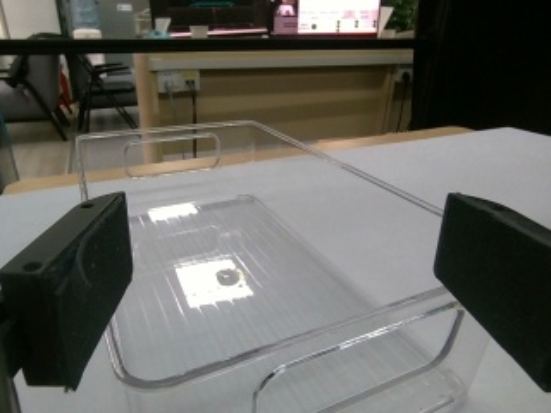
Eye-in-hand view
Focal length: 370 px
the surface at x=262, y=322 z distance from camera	22 centimetres
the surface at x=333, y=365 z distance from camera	19 centimetres
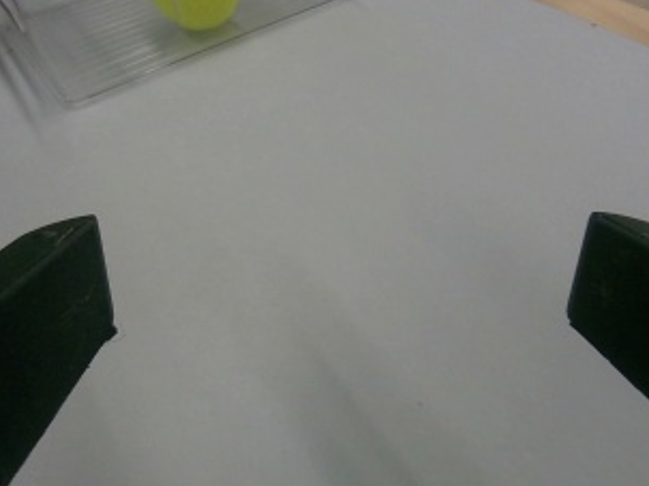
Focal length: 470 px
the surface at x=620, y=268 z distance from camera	8 centimetres
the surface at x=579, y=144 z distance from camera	27 centimetres
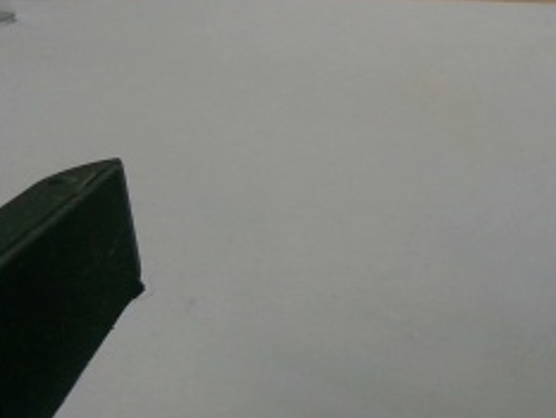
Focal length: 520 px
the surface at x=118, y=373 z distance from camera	18 centimetres
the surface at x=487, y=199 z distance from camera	21 centimetres
